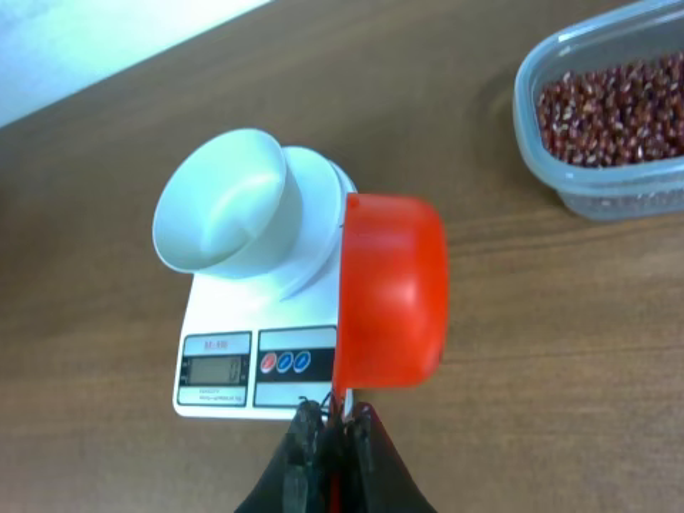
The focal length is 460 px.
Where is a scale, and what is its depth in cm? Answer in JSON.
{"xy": [260, 319], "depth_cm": 35.3}
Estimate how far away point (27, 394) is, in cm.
47.3
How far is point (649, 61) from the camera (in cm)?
28.0
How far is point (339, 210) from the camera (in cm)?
34.7
